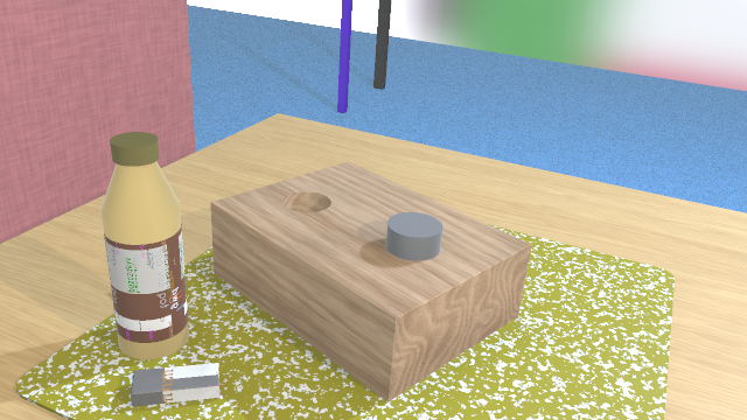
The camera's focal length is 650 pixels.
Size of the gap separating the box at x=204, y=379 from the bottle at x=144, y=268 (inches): 1.0
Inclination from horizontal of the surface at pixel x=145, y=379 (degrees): 0
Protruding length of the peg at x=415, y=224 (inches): 0.8
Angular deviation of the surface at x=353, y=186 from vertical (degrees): 90
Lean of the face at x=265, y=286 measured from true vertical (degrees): 0
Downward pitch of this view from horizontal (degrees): 26
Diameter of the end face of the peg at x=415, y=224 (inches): 1.7
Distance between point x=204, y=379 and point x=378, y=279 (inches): 5.4
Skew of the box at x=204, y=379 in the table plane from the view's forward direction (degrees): 75
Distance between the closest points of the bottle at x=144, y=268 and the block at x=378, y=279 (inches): 2.4
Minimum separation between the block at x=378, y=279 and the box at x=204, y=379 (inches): 2.8
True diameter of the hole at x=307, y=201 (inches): 1.7
